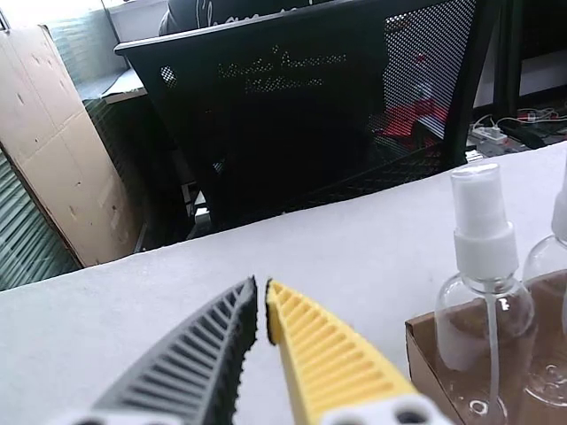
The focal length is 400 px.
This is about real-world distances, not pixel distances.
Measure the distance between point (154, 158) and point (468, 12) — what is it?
1218mm

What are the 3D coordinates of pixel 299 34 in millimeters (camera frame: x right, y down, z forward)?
(19, -206, 460)

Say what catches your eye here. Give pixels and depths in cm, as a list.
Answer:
- topped bottle [483,292]: 16.4 cm

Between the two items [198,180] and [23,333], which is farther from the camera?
[198,180]

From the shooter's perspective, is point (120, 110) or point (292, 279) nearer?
point (292, 279)

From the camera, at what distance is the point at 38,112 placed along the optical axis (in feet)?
2.888

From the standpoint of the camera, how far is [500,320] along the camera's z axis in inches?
6.55

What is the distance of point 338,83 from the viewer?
51.6 centimetres

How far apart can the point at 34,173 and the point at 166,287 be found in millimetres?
613

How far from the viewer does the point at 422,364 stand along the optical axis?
0.697 ft

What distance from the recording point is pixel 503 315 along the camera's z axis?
0.165 meters

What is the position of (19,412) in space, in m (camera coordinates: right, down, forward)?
(-0.192, 0.144, 0.288)

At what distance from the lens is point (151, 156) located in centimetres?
146.7

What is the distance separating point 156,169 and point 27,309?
1157mm

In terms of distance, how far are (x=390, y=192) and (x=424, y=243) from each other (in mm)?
92

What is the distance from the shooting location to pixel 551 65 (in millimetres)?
1713

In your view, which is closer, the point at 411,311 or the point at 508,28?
the point at 411,311

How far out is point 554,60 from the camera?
1.700 m
